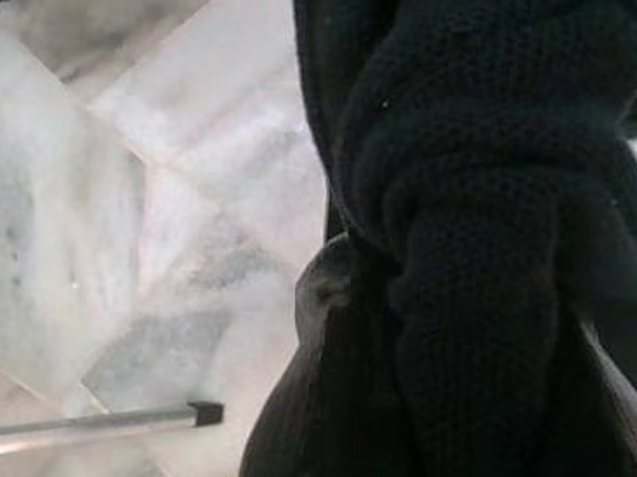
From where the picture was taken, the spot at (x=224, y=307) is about thirty-three inches away.
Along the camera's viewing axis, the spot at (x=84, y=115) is thirty-five inches out.
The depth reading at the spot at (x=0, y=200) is thirty-six inches.
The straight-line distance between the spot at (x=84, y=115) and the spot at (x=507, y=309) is thirty-six inches.
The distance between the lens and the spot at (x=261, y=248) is thirty-two inches.
